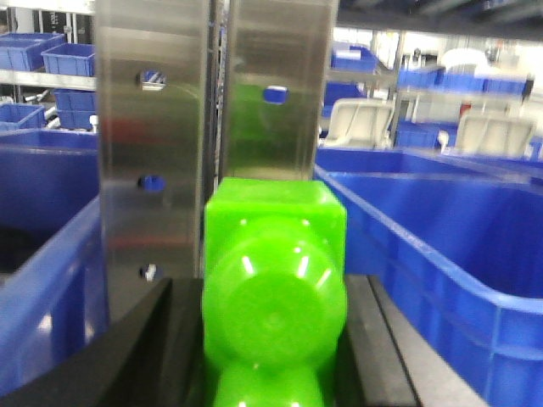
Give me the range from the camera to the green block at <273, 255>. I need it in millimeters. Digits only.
87
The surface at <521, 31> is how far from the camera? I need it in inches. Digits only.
33.0
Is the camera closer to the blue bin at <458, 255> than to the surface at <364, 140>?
Yes.
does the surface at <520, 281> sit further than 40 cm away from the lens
Yes.
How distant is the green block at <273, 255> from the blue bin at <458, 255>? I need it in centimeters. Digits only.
64.9
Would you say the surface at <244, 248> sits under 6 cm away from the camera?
No.
